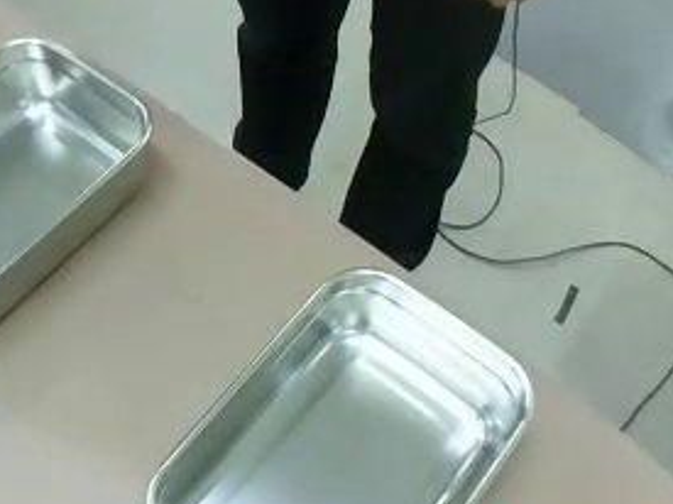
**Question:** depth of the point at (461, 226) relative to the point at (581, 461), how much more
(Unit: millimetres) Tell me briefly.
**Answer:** Roughly 1199 mm.

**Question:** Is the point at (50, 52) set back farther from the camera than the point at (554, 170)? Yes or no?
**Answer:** no

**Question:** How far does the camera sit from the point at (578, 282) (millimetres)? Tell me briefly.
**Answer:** About 1655 mm.

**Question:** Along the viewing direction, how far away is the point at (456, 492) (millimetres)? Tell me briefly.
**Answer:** Maybe 464 mm.

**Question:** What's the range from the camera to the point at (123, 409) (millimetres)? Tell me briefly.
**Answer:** Maybe 468 mm.

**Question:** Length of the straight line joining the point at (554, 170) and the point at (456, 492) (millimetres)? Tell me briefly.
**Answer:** That's roughly 1411 mm.

